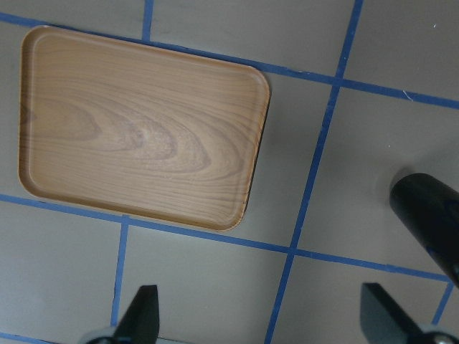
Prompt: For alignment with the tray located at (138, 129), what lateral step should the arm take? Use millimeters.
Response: Left 138 mm.

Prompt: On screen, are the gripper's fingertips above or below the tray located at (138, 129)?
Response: Below.

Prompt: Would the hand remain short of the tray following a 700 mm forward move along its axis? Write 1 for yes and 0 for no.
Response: 0

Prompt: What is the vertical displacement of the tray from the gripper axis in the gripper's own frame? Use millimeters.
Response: Up 83 mm.

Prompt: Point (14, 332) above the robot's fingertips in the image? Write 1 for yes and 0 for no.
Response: 0.

